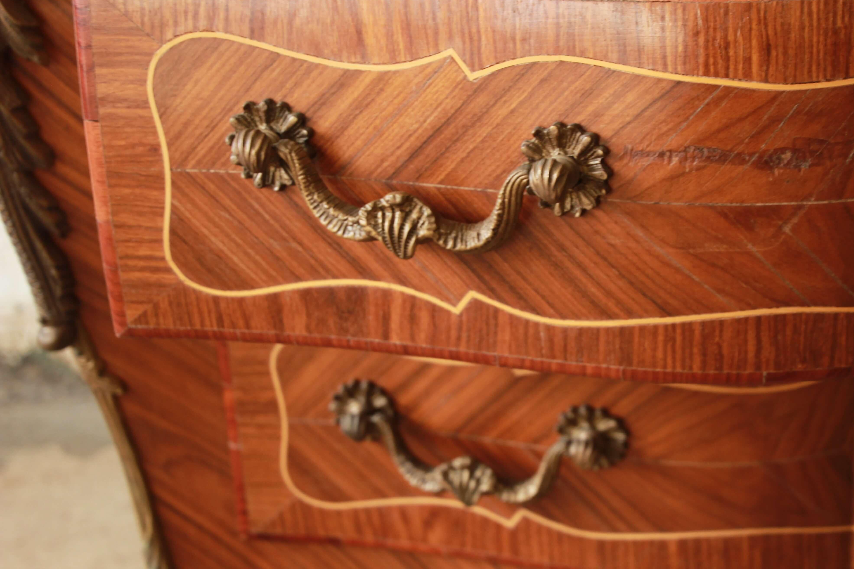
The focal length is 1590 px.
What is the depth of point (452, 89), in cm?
62.0
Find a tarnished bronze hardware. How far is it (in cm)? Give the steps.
Pixel: (401, 214)
Edges: (232, 160), (600, 197)
Apparent size = √((600 − 232)² + (197 − 160)²) = 370 px
Actual size ≈ 14.5 cm
Depth = focal length × actual size ÷ apparent size = 1590 × 14.5 ÷ 370 = 62.3 cm
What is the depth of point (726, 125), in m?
0.604
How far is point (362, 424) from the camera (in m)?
0.774
